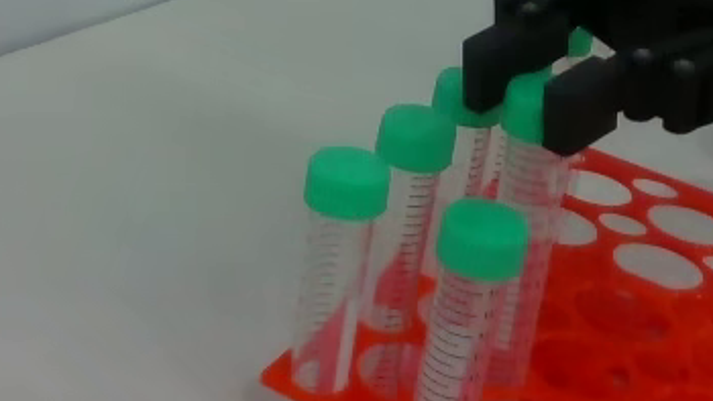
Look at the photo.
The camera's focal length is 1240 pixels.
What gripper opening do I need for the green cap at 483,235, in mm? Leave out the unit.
20

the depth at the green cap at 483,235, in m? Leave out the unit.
0.288

